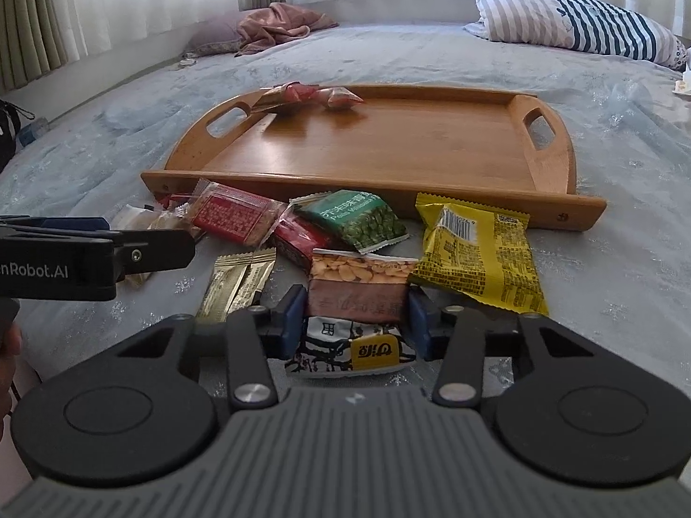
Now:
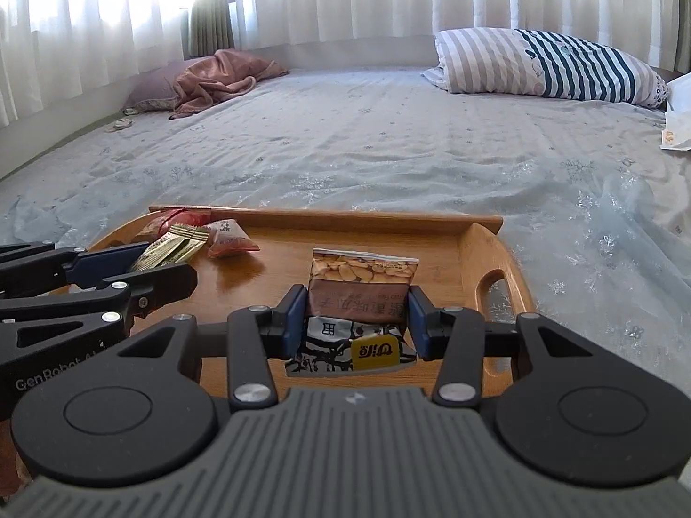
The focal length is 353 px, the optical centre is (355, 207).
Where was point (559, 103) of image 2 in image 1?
[587, 55]
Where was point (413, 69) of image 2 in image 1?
[455, 24]
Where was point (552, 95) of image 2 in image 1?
[581, 49]
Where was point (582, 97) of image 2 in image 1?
[607, 52]
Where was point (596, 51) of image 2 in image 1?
[621, 15]
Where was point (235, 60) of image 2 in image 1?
[290, 11]
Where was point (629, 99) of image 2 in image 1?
[651, 59]
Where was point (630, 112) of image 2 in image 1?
[650, 68]
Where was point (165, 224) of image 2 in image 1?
[288, 88]
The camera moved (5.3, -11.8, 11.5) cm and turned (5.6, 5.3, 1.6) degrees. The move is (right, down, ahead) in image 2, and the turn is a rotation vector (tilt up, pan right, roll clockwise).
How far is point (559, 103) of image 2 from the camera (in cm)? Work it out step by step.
In image 1: (587, 55)
Lens distortion: too large to triangulate
Depth ≈ 86.3 cm
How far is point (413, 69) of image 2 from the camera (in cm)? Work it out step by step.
In image 1: (455, 24)
Lens distortion: too large to triangulate
Depth ≈ 137.9 cm
